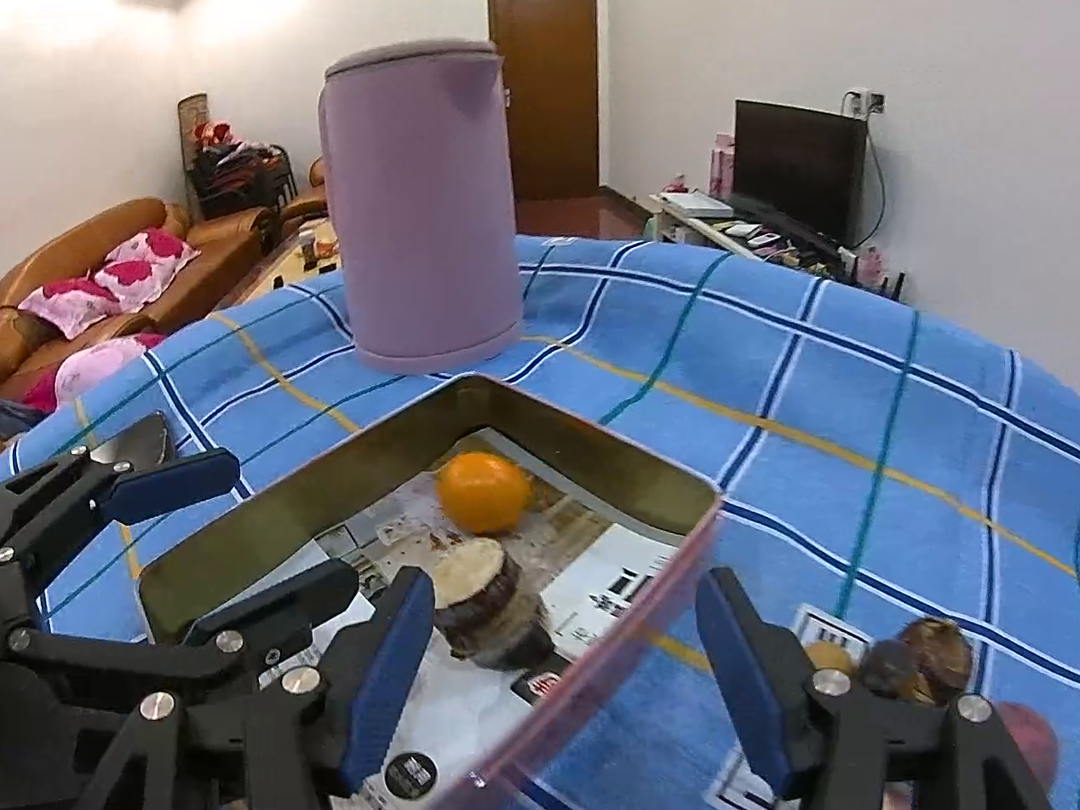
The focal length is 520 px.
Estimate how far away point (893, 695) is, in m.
0.127
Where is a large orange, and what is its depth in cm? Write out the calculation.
Location: (482, 491)
Edges: (450, 459), (515, 524)
Span in pixels = √((515 - 450)² + (524 - 459)²) = 92 px
Actual span ≈ 4.1 cm
Distance = focal length · actual span / span in pixels = 520 · 4.1 / 92 = 23.2 cm
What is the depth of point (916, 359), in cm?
28.0
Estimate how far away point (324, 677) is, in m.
0.074
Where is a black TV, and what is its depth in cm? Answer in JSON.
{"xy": [800, 160], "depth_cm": 152.4}
